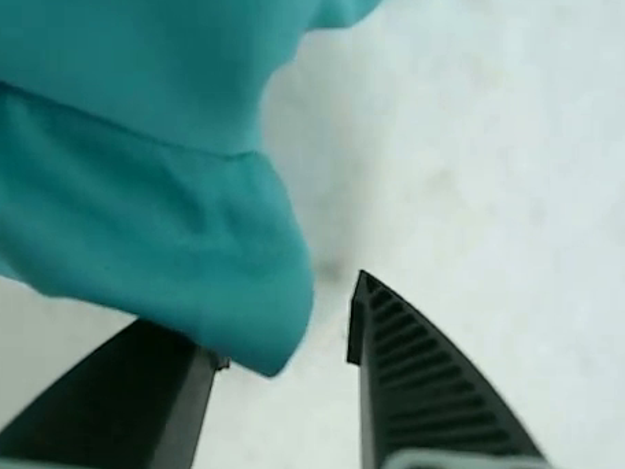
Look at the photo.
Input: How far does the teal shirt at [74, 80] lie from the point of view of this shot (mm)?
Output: 106
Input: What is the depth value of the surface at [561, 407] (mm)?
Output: 144
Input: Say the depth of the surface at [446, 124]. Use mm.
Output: 116
